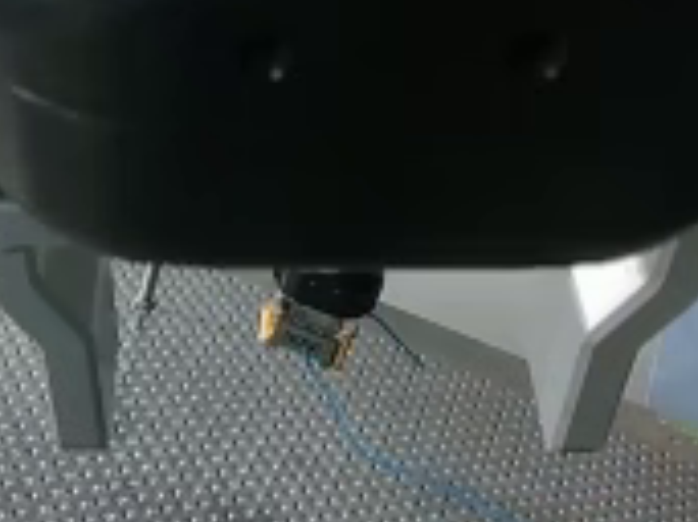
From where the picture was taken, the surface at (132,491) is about 822 millimeters away.
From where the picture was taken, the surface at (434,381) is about 1062 millimeters away.
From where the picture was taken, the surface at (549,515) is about 947 millimeters away.
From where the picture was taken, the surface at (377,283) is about 831 millimeters away.
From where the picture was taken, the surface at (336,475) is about 907 millimeters away.
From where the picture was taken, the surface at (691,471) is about 1064 millimeters away.
